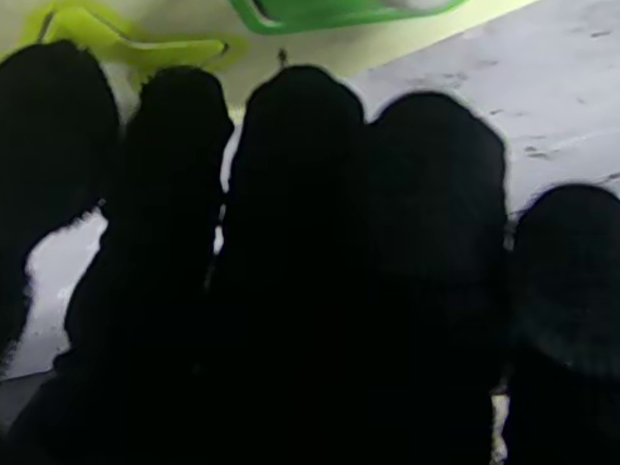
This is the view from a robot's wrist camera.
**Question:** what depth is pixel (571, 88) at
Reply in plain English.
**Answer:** The distance from the camera to pixel (571, 88) is 174 mm.

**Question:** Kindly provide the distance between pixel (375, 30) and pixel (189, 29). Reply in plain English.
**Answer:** Measured in 3D, the distance from pixel (375, 30) to pixel (189, 29) is 31 mm.

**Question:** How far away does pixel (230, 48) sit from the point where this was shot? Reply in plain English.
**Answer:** Pixel (230, 48) sits 109 mm from the camera.

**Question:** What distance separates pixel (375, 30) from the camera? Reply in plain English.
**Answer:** Judging by eye, pixel (375, 30) is 114 mm from the camera.

